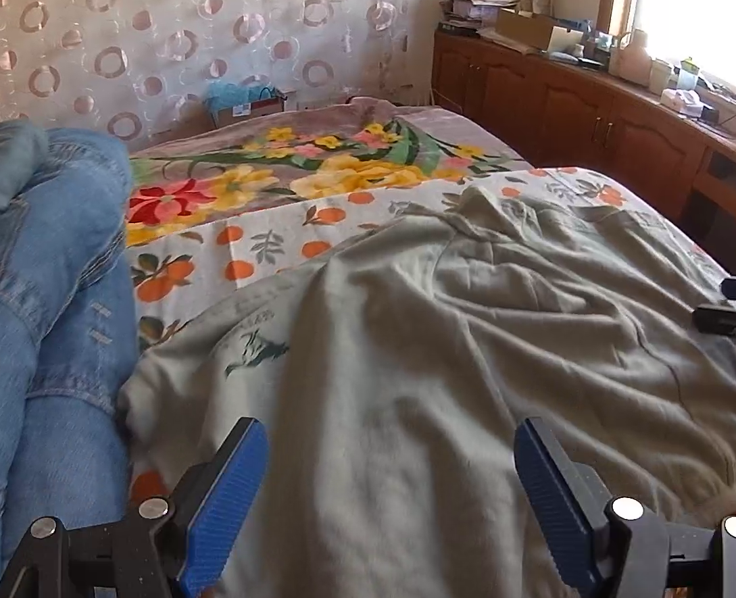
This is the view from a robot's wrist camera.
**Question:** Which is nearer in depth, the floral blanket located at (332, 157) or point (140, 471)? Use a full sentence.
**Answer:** Looking at the floral blanket located at (332, 157) and point (140, 471), the camera sits closer to point (140, 471).

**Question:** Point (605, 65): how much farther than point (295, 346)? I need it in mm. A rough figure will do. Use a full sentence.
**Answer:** Depth-wise, point (605, 65) exceeds point (295, 346) by 1178 mm.

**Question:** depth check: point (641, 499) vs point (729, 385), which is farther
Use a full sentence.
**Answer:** Given point (641, 499) and point (729, 385), the farther one from the lens is point (729, 385).

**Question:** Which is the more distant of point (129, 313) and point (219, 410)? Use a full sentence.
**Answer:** Of the pair point (129, 313) and point (219, 410), the one farther out is point (129, 313).

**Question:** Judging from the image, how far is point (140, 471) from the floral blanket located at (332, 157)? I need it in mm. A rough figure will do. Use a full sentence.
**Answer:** distance from point (140, 471) to the floral blanket located at (332, 157) is roughly 942 mm

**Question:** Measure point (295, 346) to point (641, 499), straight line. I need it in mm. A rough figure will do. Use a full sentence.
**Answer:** The Euclidean distance from point (295, 346) to point (641, 499) measures 176 mm.

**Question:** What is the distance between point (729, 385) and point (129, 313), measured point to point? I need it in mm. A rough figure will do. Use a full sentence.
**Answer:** Measured point to point, point (729, 385) and point (129, 313) are 364 mm apart.

